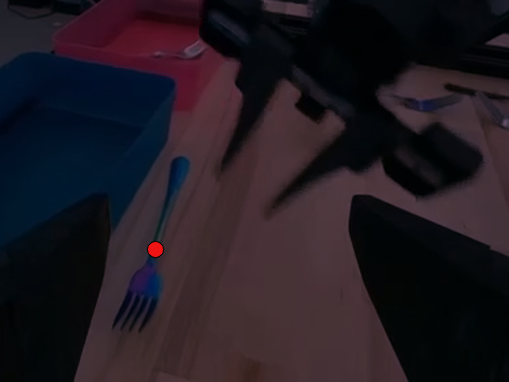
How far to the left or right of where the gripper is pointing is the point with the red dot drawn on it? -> 4.9 cm to the left
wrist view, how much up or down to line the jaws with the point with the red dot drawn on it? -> 15.0 cm down
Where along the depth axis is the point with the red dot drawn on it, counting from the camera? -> around 35.9 cm
